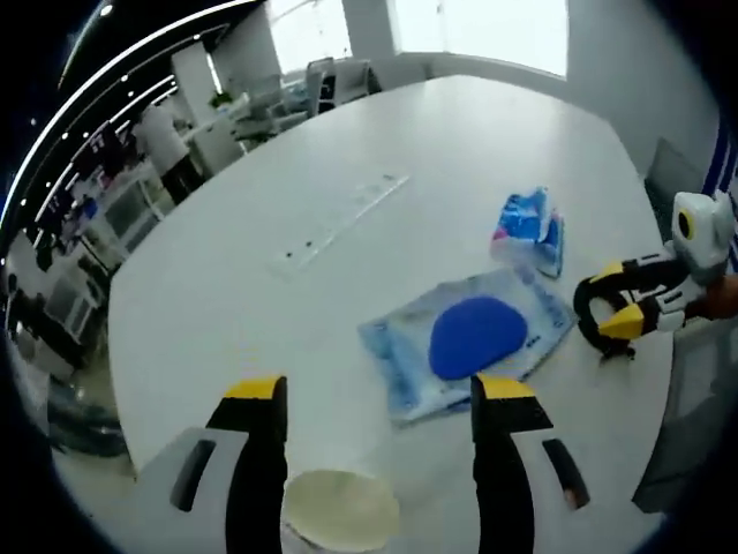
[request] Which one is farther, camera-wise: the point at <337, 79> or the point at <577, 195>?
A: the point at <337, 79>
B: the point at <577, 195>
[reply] A
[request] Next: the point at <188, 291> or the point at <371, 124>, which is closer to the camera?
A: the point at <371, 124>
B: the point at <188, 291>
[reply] B
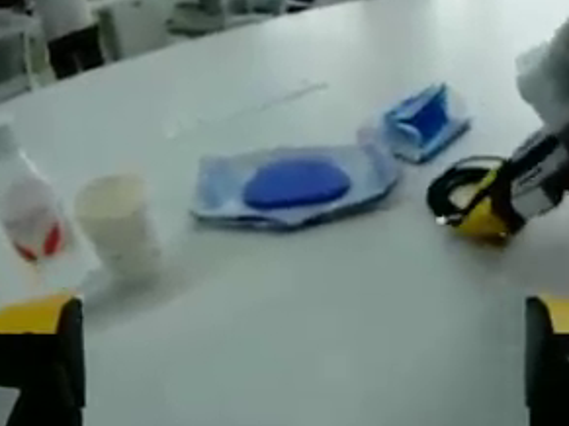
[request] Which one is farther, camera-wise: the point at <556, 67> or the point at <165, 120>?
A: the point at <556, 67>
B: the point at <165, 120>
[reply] B
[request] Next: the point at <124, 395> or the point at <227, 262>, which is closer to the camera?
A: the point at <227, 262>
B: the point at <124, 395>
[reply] B
